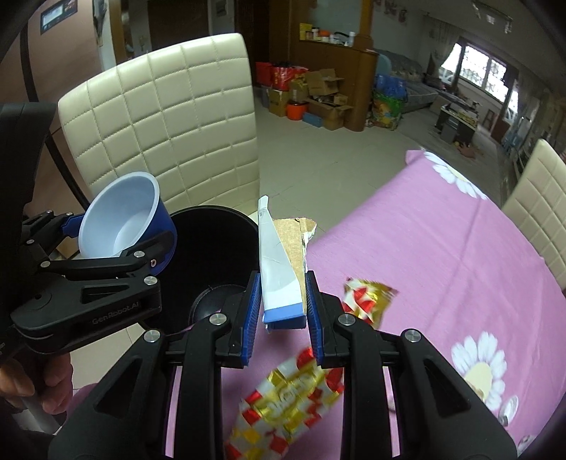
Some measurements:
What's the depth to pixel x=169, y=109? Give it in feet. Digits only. 1
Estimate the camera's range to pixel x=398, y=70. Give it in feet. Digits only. 9
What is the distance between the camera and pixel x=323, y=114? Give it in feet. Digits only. 6
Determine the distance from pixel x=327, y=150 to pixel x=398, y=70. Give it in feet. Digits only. 9
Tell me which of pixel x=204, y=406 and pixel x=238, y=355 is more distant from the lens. pixel x=238, y=355
